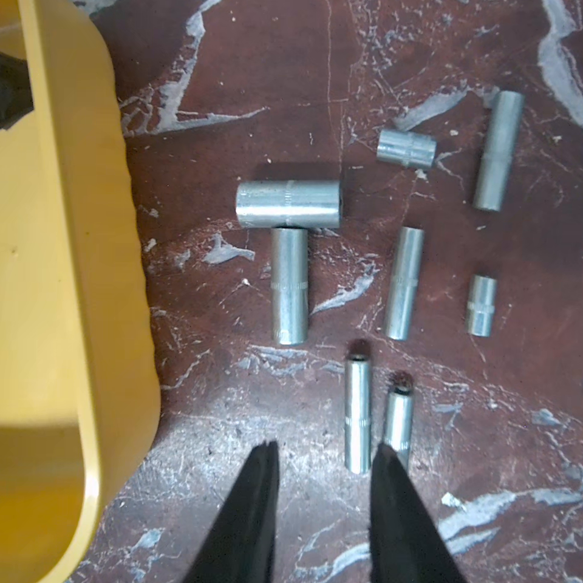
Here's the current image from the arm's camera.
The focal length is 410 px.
Which way, and how far, should the hand shift sideways to be centered on the long socket at column 509, row 102?
Right 7.8 centimeters

Robot, how far up or down in your own frame do you need to shift to line up with the long socket at column 509, row 102?
Up 5.6 centimeters

How far must the end effector move forward until its tips are level with the long socket at column 509, row 102?
About 11.4 centimeters

